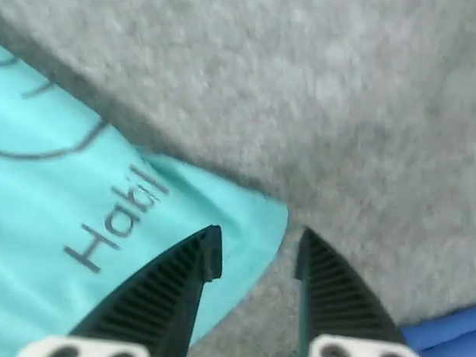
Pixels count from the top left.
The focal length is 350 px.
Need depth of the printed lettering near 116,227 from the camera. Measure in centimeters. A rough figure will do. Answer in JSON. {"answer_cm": 16}
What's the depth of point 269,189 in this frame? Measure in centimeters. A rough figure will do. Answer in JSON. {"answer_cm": 17}
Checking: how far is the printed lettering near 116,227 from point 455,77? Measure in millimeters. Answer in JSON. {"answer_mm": 171}
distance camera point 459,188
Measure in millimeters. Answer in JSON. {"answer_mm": 178}
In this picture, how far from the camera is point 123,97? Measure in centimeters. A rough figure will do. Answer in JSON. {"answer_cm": 15}
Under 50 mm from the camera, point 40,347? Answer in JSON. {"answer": false}
